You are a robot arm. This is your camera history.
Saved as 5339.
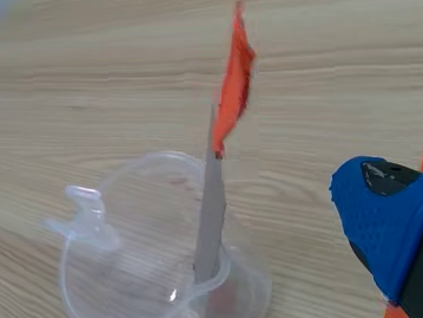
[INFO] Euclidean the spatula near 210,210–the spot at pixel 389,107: 6.4in.
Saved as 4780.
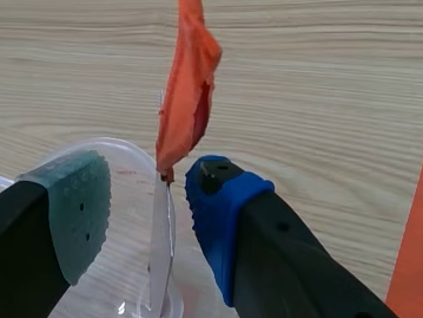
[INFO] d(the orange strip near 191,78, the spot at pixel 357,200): 6.9in.
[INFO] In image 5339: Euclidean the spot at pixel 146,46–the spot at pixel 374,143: 10.5in.
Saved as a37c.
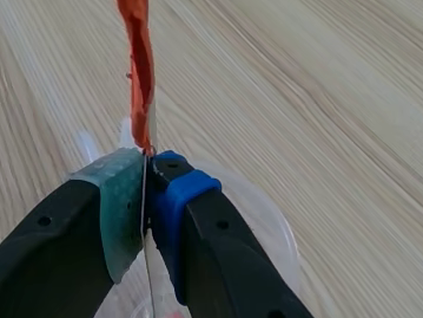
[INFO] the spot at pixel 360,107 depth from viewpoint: 13.5in.
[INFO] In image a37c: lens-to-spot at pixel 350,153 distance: 12.5in.
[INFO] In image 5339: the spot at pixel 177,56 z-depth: 16.9in.
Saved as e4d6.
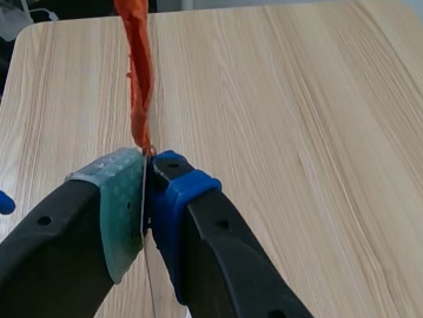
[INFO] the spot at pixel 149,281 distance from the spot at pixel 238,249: 13.3in.
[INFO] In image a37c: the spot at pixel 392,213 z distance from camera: 11.4in.
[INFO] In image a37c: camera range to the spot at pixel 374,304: 10.0in.
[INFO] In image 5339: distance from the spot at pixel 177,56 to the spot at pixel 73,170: 5.6in.
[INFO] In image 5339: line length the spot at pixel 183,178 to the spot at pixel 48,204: 8.4in.
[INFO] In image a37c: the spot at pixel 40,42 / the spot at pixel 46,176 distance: 5.4in.
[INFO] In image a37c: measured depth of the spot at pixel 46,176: 11.5in.
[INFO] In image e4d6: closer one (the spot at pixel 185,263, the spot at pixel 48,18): The spot at pixel 185,263.
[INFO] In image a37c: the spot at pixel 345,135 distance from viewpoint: 12.9in.
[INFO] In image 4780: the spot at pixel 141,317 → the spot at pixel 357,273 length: 4.4in.
